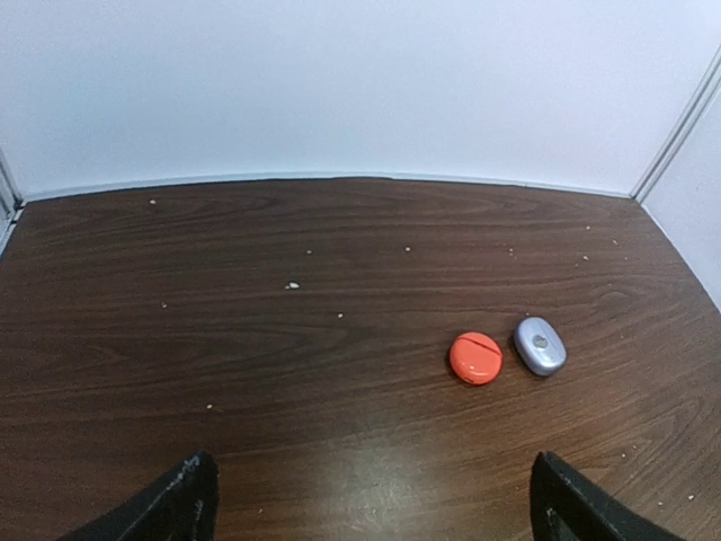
Operator: Work out how far the oval silvery-blue case @ (540, 346) is from the camera's viewpoint.
Robot: about 34.0 cm
Operator: Check whether the round red case @ (475, 356) sits less than 10 cm away from the jaw tips. Write 1 for yes and 0 for no.
Robot: 0
Operator: How much lateral travel brings the tool tip in line with the oval silvery-blue case @ (540, 346)?
Robot: 16.2 cm right
